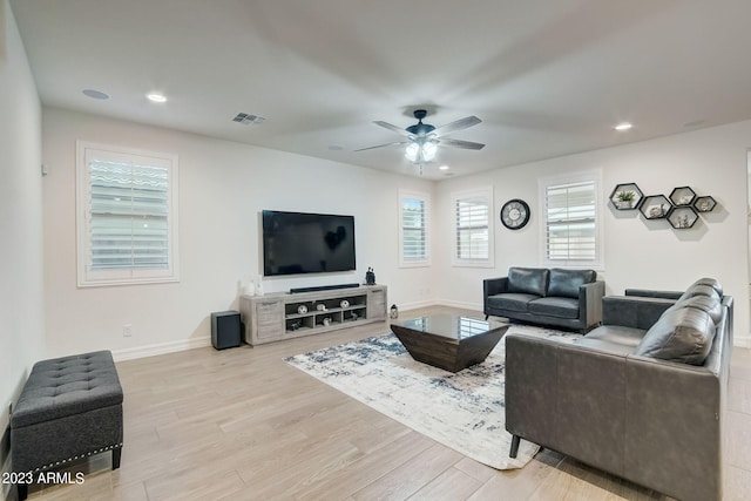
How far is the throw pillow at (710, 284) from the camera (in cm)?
316.7
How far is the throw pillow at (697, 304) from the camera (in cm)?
221.0
